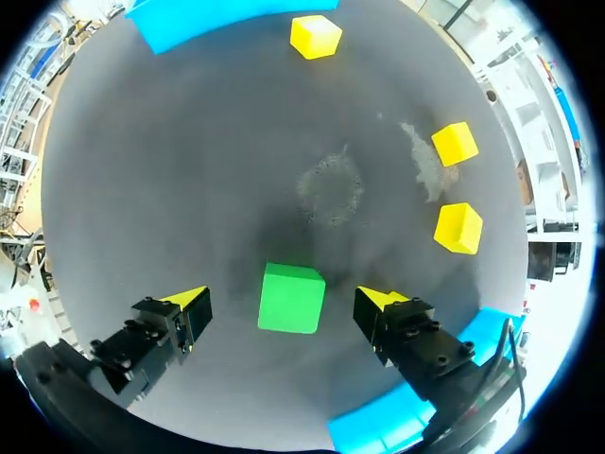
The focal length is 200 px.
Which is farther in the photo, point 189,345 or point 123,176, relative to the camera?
point 123,176

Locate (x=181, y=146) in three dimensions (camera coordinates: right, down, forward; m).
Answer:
(-0.075, -0.051, 0.116)

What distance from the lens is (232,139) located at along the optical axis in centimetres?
11.7

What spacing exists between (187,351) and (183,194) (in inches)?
3.63

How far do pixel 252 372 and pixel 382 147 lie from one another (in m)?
0.185

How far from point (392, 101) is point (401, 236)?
0.108 meters

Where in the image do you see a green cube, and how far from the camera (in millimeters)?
(292, 299), 84 millimeters

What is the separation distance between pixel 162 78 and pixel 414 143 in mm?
221

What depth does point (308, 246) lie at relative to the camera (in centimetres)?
11.7

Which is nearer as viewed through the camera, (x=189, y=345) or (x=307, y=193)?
(x=189, y=345)

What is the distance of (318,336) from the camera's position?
0.115 m

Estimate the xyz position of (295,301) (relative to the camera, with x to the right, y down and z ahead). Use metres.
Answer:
(0.002, 0.036, 0.084)

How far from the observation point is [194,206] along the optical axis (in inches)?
4.52

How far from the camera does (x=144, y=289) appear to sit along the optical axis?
11.0cm

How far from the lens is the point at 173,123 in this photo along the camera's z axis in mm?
116

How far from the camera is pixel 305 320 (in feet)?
0.276

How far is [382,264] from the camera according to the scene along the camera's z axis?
0.119 meters
